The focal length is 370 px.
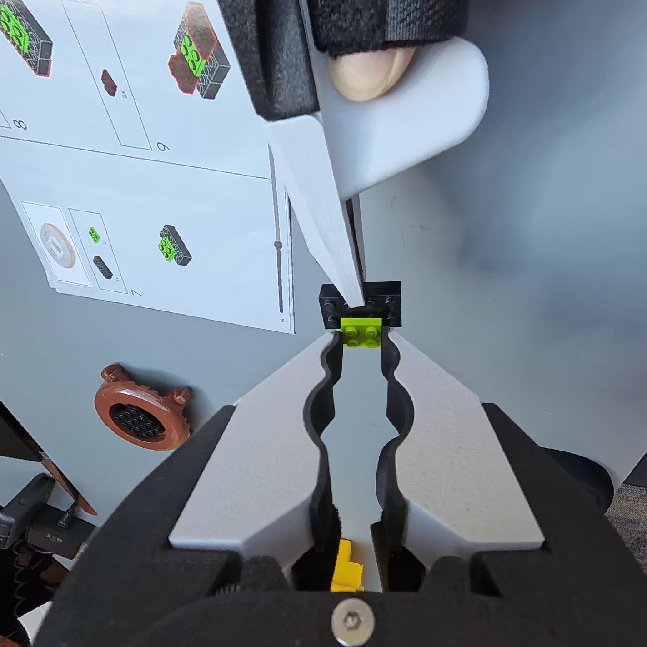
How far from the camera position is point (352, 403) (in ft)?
0.914

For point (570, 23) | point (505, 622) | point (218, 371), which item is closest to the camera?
point (505, 622)

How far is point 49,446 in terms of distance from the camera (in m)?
0.433

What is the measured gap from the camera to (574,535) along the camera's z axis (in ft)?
0.182

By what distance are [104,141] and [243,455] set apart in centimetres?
20.8

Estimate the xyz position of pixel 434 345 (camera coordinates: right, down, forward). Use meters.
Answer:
(0.074, 0.016, 0.232)

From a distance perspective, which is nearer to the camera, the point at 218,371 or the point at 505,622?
the point at 505,622

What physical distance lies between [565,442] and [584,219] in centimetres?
16.3

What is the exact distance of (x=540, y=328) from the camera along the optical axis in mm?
206

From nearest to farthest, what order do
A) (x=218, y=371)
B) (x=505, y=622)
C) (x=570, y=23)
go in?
(x=505, y=622) → (x=570, y=23) → (x=218, y=371)

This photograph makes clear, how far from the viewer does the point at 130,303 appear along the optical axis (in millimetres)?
282

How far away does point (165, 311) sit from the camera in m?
0.278

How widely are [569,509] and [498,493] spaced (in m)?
0.013

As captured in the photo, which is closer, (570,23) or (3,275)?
(570,23)

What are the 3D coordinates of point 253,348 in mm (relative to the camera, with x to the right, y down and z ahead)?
(-50, 22, 275)

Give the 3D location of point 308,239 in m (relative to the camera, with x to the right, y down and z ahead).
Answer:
(-0.004, -0.026, 0.128)

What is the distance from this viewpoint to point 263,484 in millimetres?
72

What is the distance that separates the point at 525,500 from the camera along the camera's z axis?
0.063m

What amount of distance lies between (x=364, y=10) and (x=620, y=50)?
126mm

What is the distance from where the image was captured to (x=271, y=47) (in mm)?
92

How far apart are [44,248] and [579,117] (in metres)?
0.317

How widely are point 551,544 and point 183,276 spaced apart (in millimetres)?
248
